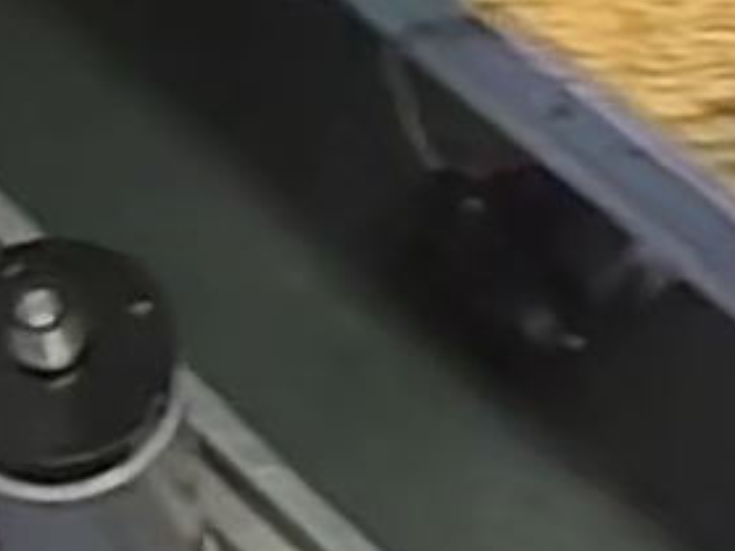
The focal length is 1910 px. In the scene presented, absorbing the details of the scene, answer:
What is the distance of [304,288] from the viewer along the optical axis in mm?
830

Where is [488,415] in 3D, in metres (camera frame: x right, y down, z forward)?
(0.050, 0.059, 0.810)

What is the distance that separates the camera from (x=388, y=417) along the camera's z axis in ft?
2.688

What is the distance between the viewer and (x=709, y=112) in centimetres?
41.1

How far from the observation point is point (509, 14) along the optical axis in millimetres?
424

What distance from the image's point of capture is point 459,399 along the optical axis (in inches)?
31.98

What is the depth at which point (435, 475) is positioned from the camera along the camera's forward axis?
0.813 m

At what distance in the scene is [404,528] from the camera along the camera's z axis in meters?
0.814

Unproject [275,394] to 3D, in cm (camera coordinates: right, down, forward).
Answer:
(-4.0, 5.1, 82.7)

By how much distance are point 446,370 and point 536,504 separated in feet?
0.221

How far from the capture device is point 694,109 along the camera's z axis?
41.1 centimetres

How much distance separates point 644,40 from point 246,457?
0.419 metres

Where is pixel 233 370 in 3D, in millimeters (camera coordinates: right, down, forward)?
(-58, 41, 830)

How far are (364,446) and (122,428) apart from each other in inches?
9.10

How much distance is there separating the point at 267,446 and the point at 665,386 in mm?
168

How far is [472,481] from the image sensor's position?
31.92 inches
